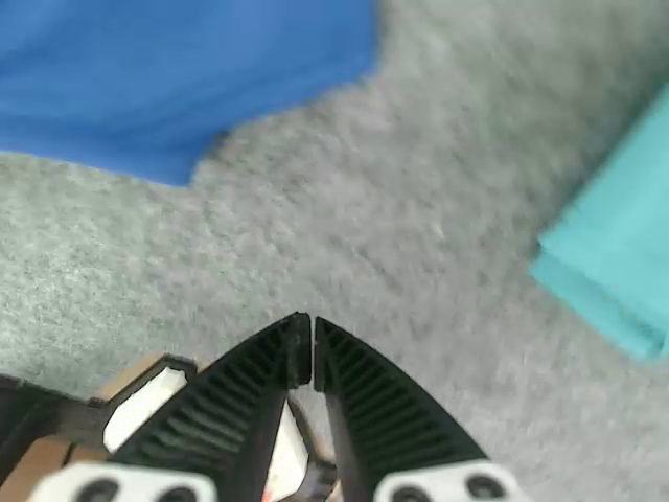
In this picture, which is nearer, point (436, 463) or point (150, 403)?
point (436, 463)

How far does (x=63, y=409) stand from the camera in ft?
0.869

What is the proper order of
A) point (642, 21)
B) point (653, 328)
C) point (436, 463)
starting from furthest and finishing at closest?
point (653, 328)
point (642, 21)
point (436, 463)

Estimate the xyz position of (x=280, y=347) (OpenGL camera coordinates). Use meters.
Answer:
(-0.016, -0.024, -0.120)

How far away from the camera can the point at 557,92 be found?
16.6cm

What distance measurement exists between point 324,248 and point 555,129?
3.97 inches

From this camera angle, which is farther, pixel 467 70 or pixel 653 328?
pixel 653 328

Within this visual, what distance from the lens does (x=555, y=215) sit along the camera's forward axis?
19.0 centimetres

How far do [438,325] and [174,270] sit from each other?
125 mm

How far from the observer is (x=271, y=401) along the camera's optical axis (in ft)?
0.342

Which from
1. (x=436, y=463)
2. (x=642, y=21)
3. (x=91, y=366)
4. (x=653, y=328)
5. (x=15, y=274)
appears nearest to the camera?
(x=436, y=463)

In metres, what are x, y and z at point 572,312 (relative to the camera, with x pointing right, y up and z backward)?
(0.103, -0.027, -0.213)

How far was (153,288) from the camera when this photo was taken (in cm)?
22.1

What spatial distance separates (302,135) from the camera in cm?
17.9

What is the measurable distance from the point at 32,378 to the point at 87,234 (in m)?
0.108

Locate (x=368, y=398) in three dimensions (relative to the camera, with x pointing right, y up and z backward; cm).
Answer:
(0.5, -3.2, -10.1)

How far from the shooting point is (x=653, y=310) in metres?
0.176

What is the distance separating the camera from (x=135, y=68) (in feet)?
0.561

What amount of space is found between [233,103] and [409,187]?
0.243ft

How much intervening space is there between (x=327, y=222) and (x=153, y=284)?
8.9cm

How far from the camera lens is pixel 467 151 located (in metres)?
0.178

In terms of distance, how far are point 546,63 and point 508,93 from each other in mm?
15

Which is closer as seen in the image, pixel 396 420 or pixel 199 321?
pixel 396 420
